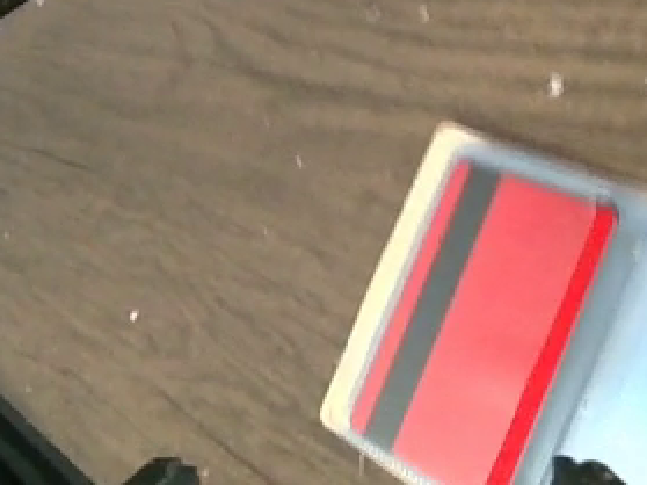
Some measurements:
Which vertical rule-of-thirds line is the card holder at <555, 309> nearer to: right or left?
right
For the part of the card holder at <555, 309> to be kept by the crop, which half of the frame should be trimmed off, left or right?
left
